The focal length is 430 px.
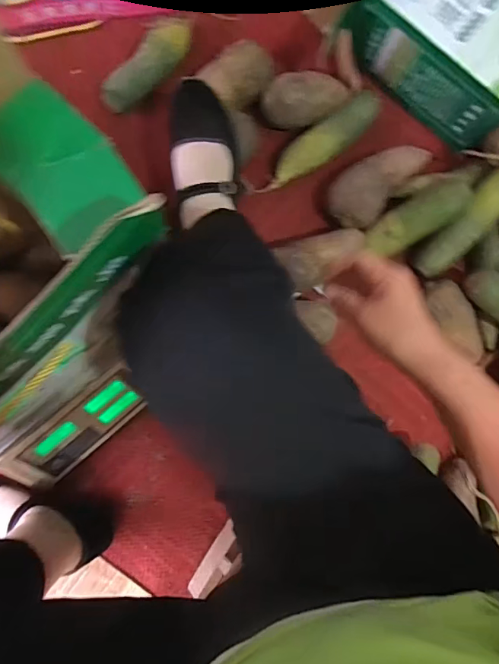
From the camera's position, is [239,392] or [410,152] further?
[410,152]

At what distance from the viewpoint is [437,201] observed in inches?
24.98

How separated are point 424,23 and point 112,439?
732 mm

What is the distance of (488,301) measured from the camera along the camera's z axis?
2.063 feet

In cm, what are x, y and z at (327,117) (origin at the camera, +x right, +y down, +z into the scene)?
(11.7, -32.3, 65.0)

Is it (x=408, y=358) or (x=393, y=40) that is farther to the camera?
(x=393, y=40)

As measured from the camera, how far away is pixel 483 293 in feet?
2.05

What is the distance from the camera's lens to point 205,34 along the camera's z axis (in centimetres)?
67.0

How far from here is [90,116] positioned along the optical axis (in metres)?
0.72

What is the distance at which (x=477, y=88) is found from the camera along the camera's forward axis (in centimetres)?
59.7

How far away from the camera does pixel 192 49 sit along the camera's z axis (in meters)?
0.67

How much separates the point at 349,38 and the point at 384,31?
0.177 ft

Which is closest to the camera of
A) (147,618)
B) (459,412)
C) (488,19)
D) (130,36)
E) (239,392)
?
(459,412)

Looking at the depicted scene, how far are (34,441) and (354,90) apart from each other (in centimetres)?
69.8

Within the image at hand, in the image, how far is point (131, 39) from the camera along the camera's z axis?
2.225ft

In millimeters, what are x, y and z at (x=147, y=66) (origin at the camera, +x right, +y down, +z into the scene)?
(-150, -391, 636)

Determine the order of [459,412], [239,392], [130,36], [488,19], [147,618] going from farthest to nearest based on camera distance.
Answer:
[130,36]
[488,19]
[147,618]
[239,392]
[459,412]

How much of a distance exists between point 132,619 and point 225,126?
60.0 cm

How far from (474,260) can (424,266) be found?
0.273 feet

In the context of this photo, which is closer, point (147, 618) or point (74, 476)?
point (147, 618)

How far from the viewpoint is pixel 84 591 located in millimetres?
637

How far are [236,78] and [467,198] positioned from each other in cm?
37.3

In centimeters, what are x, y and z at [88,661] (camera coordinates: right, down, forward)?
(-14.9, 30.5, 39.9)
